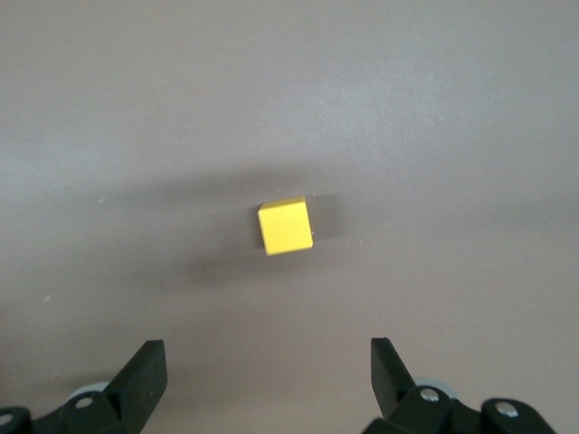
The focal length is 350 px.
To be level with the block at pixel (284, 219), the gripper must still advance twenty-two centimetres.
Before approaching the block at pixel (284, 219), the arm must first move one centimetre right and three centimetres up.
